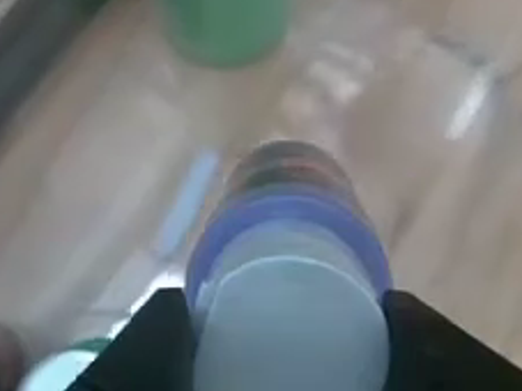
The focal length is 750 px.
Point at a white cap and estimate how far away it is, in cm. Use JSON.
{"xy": [290, 316], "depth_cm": 9.2}
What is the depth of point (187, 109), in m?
0.290
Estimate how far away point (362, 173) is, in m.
0.284
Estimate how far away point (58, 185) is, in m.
0.282
